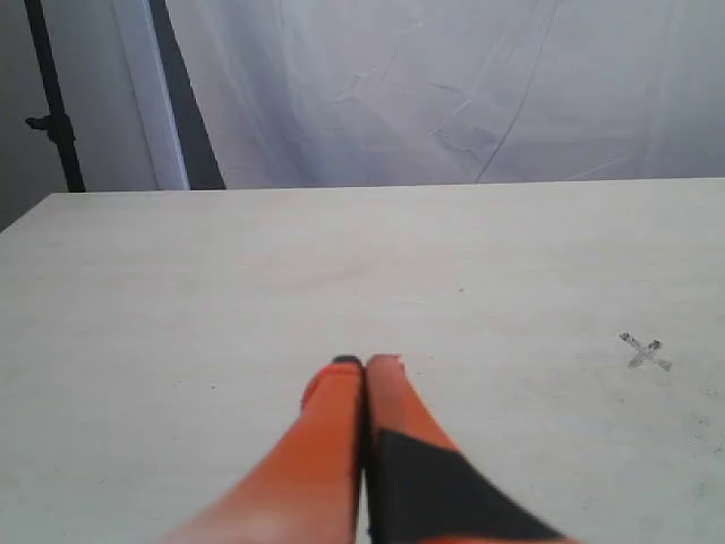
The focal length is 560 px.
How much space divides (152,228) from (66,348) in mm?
212

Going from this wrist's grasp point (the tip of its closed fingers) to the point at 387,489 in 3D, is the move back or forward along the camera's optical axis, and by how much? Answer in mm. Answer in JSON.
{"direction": "back", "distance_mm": 49}

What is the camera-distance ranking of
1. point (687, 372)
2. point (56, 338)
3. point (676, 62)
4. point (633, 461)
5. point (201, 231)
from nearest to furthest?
point (633, 461) < point (687, 372) < point (56, 338) < point (201, 231) < point (676, 62)

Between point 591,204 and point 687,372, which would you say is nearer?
point 687,372

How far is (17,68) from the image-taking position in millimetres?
939

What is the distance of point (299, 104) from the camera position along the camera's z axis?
838mm

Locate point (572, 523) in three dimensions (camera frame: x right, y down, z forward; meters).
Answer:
(0.112, 0.146, 0.299)

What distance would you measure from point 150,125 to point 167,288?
0.653 m

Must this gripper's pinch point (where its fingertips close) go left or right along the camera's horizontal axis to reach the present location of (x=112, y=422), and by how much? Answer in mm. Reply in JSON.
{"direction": "left", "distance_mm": 168}

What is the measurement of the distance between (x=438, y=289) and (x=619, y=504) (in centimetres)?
23.0

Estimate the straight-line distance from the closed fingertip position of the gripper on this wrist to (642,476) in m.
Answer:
0.274

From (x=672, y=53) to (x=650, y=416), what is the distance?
59.0cm

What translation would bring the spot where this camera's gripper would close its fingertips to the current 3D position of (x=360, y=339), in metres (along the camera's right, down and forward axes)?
(-0.002, 0.041, 0.322)

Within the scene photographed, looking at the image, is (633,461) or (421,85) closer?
(633,461)

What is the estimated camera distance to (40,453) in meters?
0.357

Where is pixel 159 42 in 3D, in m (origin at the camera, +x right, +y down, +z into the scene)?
(-0.356, -0.361, 0.993)

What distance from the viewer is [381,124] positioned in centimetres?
83.4

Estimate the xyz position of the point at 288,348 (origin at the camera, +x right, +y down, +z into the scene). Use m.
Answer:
(-0.057, 0.079, 0.435)

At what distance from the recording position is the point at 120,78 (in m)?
1.035

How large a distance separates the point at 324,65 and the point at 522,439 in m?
0.609

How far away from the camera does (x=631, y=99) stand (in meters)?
0.793

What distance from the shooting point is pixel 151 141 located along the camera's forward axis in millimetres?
1088

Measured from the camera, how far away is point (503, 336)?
43.8cm

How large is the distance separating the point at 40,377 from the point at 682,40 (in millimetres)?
827

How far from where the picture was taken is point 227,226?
0.633m

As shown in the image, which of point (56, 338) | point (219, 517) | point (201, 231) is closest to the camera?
point (219, 517)
